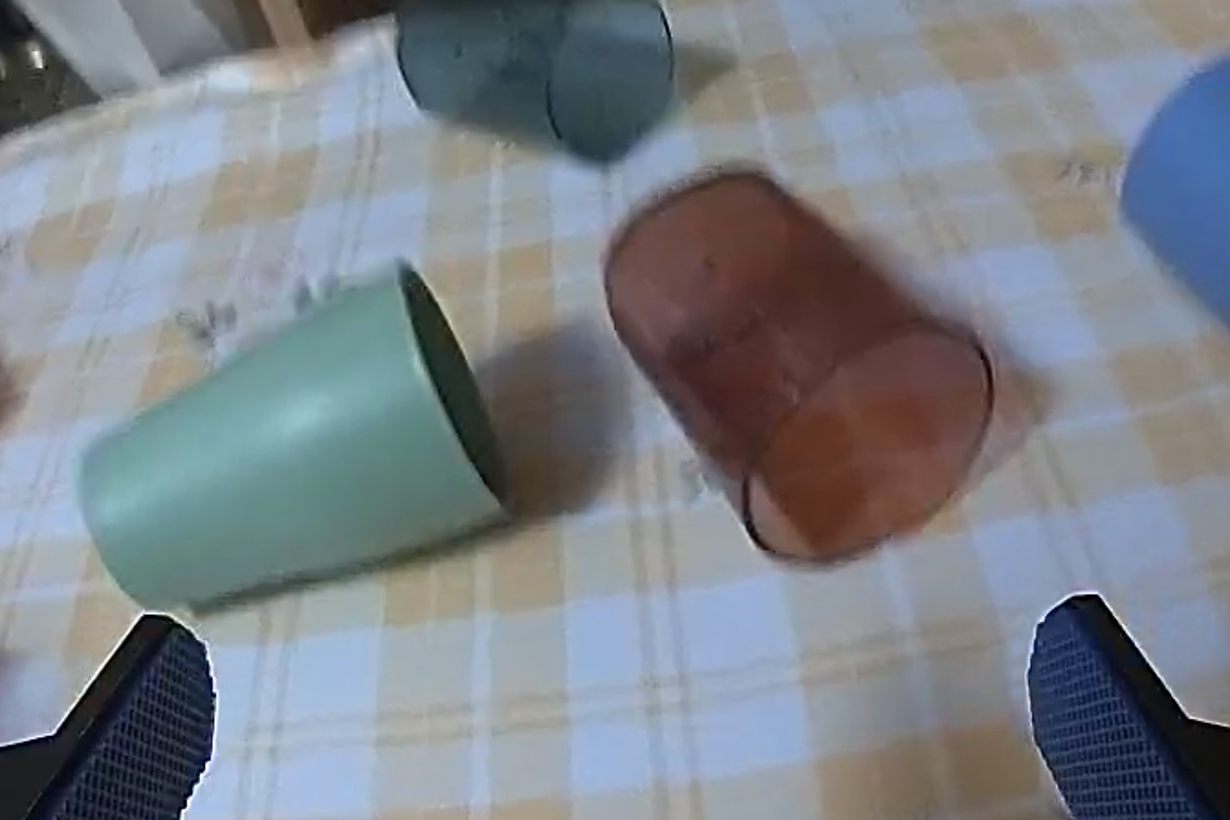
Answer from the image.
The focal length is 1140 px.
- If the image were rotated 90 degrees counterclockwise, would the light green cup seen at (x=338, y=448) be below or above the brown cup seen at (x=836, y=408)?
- Below.
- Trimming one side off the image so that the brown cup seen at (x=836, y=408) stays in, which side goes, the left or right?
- Left.
